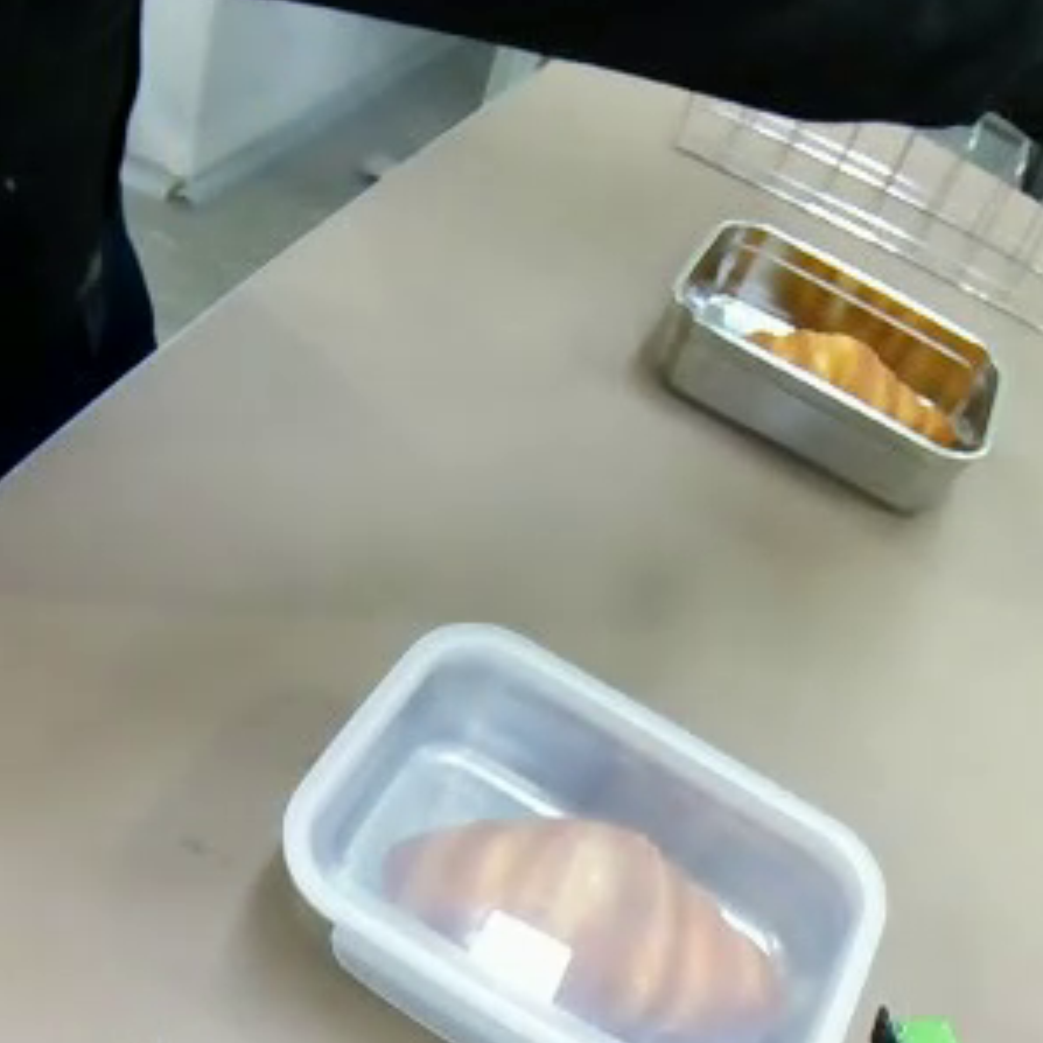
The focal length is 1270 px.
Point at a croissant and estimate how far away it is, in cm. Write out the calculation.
Position in the image: (659, 967)
Opposite edges: (451, 829), (768, 1021)
Size in the image = √((768 - 451)² + (1021 - 829)²) = 371 px
Real size ≈ 13.4 cm
Distance = focal length × real size / size in the image = 1270 × 13.4 / 371 = 45.9 cm
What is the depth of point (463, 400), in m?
0.628
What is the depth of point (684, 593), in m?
0.585
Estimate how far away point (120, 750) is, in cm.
46.3
